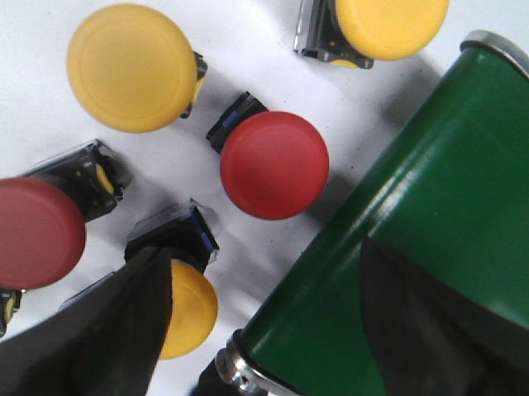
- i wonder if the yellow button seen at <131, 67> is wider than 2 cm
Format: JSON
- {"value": true}
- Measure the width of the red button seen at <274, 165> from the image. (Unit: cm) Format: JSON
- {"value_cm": 3.8}
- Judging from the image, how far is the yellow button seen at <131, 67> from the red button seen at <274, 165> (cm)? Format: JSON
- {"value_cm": 5.4}
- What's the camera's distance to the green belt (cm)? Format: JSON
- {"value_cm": 15.7}
